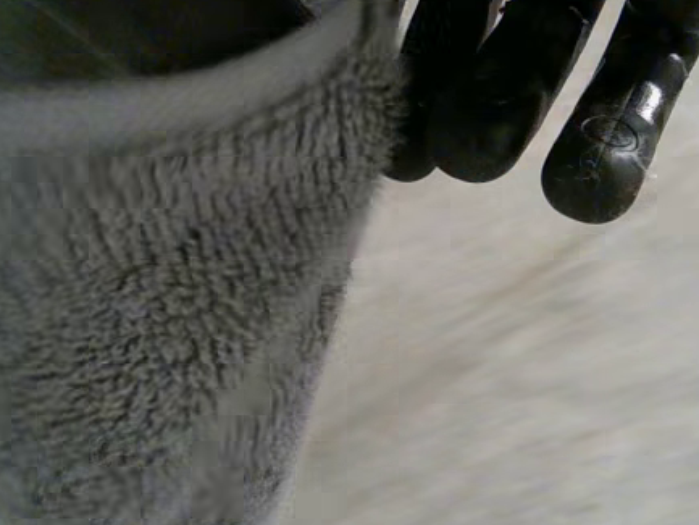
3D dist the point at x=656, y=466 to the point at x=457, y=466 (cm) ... 16.4
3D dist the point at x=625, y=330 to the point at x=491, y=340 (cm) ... 12.3
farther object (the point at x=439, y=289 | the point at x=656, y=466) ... point at x=439, y=289
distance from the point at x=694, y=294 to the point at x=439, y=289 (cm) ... 23.9
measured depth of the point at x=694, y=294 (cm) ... 57.6
